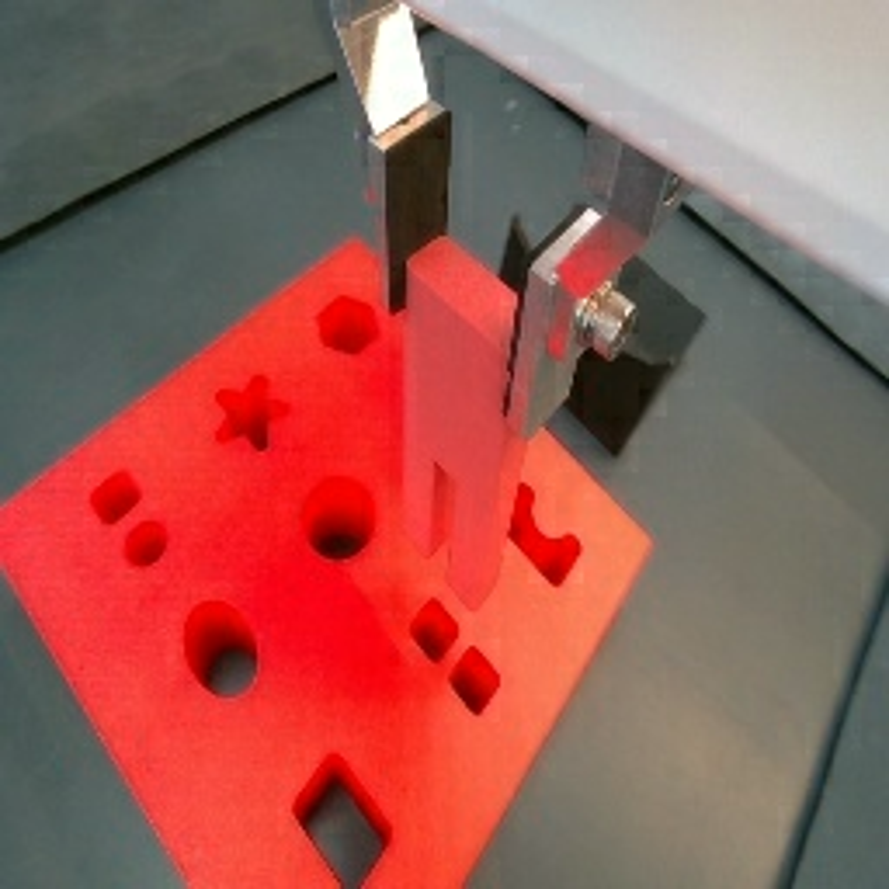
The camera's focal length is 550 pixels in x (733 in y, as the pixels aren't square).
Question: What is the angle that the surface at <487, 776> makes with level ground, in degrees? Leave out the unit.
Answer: 1

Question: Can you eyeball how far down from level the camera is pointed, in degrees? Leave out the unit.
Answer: 54

